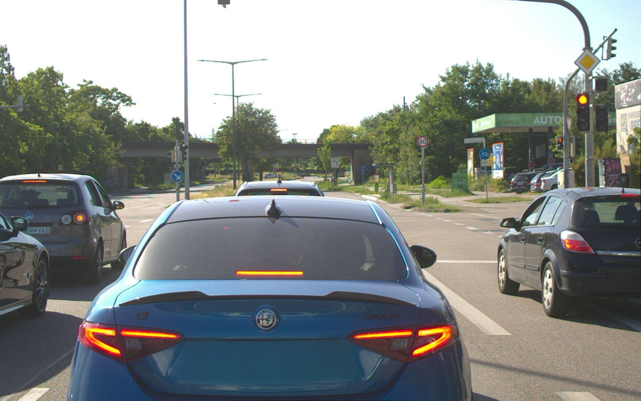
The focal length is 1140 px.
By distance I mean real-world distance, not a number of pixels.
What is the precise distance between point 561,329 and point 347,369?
24.9 ft

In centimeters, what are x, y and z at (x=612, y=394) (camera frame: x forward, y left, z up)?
(833, -214, -143)

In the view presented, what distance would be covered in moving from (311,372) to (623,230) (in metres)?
8.35

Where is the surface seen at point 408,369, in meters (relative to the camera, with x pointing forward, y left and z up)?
(4.56, -0.36, -0.68)

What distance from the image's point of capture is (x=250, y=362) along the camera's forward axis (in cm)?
449

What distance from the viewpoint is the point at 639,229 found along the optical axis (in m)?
12.2

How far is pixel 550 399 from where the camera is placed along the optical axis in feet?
26.3

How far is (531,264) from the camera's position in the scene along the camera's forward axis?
45.9ft

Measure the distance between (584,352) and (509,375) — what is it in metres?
1.55

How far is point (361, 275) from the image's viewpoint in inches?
196

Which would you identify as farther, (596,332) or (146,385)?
(596,332)

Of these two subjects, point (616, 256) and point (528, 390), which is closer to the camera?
point (528, 390)

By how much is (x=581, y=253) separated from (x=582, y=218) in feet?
1.23

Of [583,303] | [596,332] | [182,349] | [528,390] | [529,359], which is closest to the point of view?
[182,349]

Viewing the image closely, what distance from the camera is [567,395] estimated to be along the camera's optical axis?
824 centimetres

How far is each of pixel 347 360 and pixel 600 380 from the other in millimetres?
4714

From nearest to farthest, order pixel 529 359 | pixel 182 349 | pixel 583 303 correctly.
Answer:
pixel 182 349, pixel 529 359, pixel 583 303

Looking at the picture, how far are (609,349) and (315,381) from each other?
657 centimetres

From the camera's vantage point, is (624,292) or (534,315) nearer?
(624,292)

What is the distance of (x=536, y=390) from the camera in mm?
8421

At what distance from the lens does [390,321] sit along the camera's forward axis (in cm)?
463

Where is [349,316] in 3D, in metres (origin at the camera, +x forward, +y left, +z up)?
(4.53, -0.12, -0.47)

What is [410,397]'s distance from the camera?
15.1 feet
